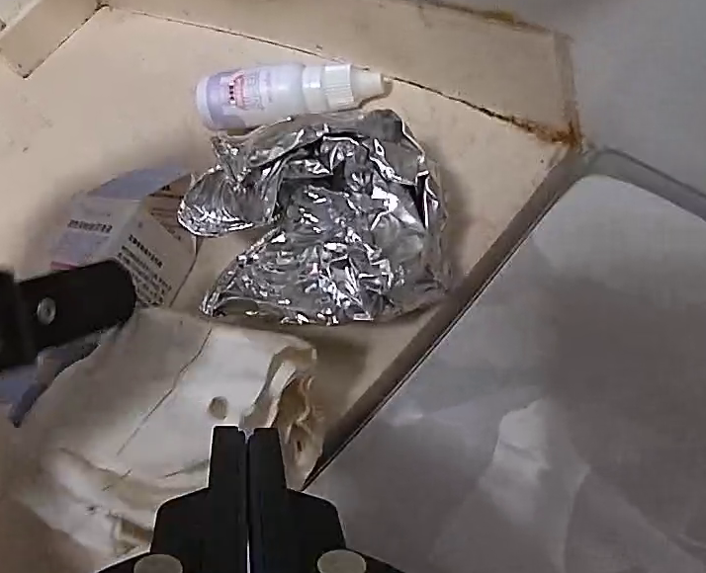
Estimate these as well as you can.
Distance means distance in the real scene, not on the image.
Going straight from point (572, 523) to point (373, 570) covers 85mm.
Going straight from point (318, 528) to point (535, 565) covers 78mm.
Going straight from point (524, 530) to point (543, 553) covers 8mm.
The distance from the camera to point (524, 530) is 144mm.
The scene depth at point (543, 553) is 139mm.
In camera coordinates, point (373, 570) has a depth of 78mm.
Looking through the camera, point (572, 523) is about 141mm away.
